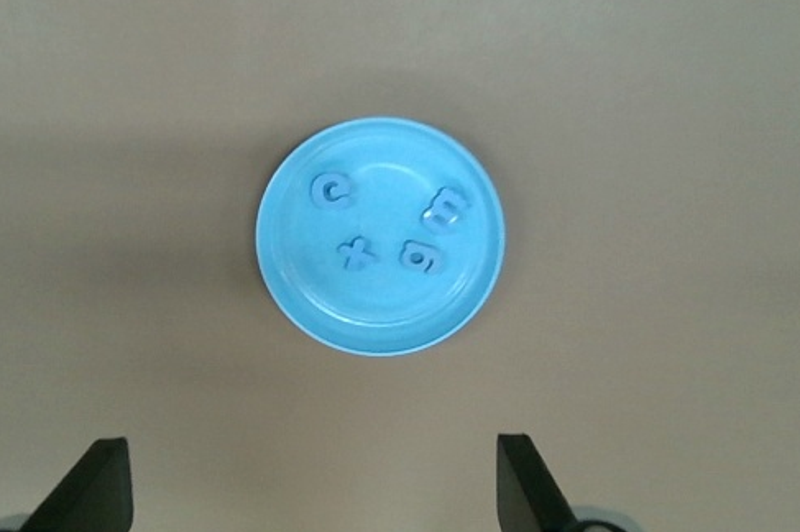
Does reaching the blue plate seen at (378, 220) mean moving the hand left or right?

Right.

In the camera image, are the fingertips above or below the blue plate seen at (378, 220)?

Below.

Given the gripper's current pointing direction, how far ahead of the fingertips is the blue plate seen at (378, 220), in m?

0.36 m.

